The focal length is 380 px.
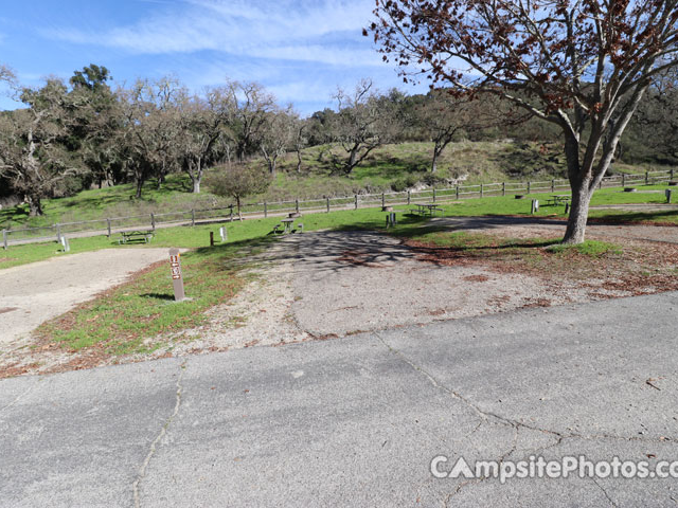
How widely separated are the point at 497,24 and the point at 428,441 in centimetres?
1140

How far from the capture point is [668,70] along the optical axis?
37.5 feet

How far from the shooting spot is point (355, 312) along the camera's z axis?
7.55 m

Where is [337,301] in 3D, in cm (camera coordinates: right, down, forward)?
(-3, 105, 841)

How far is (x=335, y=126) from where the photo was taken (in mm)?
56679

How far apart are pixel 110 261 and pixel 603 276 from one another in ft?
59.1

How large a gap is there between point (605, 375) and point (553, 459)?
6.31 feet

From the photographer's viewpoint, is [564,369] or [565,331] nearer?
[564,369]

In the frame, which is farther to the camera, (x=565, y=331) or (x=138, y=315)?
(x=138, y=315)

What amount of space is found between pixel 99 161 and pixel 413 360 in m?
60.1

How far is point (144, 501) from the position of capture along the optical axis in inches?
126

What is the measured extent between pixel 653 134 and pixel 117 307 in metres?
64.4

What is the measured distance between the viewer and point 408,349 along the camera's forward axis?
5672 mm

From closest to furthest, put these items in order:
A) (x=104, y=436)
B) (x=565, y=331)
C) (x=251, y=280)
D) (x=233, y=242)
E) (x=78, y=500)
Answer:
(x=78, y=500)
(x=104, y=436)
(x=565, y=331)
(x=251, y=280)
(x=233, y=242)

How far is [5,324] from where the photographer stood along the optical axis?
8463 millimetres

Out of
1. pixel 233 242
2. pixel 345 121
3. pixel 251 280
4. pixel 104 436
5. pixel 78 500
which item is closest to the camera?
pixel 78 500

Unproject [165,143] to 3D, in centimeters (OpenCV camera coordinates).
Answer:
(-1942, -1246, 4329)

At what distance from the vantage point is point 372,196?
3509cm

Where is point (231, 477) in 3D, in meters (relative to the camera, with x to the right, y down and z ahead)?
(-0.94, 1.98, 3.38)

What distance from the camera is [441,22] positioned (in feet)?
35.0

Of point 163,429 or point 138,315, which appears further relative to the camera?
point 138,315

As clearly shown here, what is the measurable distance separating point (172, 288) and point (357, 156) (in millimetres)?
53783

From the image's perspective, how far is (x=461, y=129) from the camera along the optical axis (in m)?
51.5
